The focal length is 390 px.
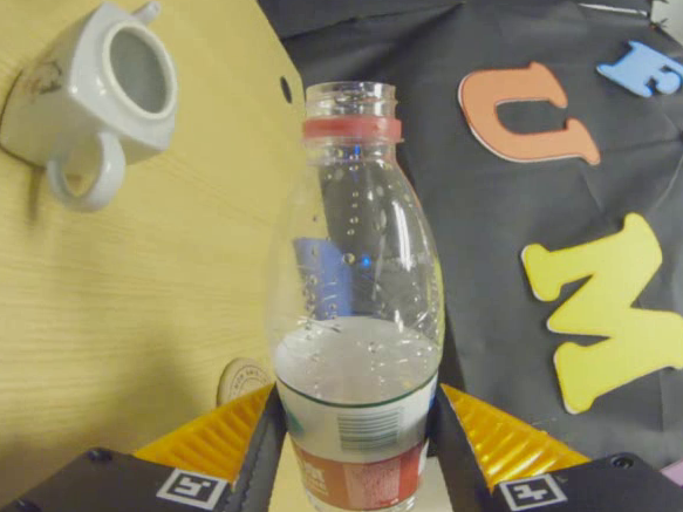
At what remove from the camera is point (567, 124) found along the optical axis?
0.70 meters

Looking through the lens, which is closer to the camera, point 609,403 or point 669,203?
point 609,403

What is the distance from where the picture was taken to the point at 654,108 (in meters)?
0.69

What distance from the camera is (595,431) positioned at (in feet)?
1.59

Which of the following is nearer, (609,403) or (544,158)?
(609,403)

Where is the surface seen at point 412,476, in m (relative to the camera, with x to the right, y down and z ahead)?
(0.028, 0.105, 0.129)

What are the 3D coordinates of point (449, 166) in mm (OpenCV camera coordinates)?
(216, -201, 708)

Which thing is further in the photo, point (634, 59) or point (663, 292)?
point (634, 59)

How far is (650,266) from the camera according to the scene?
0.57 m

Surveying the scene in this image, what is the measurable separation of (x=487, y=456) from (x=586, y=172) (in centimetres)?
79.3

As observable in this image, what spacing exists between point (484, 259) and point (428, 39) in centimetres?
69.6

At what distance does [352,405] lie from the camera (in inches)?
4.12

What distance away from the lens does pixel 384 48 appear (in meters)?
0.86

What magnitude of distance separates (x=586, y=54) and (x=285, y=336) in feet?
3.97

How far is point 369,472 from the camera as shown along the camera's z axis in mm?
117

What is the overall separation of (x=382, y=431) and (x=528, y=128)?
818 millimetres

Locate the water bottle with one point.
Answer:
(354, 309)

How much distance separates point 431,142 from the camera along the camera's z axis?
0.73 metres
